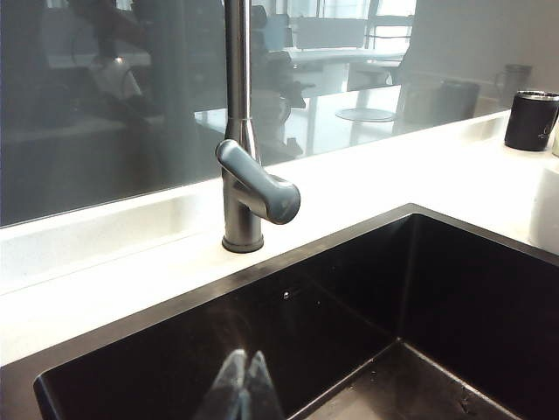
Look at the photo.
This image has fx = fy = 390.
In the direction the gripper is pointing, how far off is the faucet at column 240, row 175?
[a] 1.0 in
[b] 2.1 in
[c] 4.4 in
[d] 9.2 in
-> d
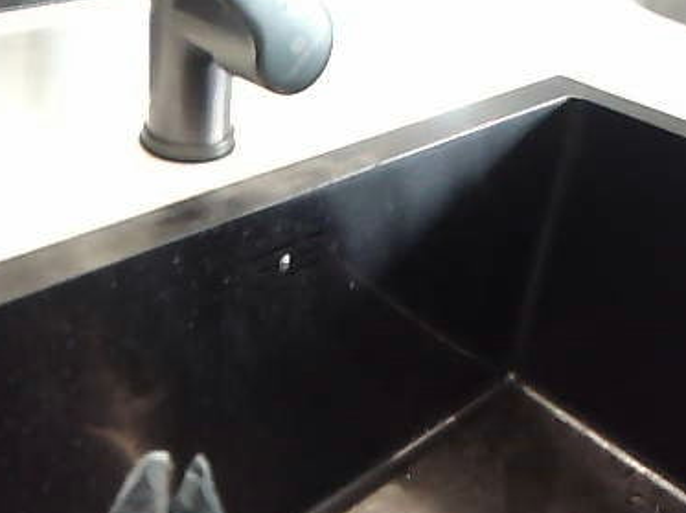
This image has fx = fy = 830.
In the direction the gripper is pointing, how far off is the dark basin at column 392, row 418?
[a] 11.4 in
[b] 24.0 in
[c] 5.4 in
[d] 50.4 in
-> a
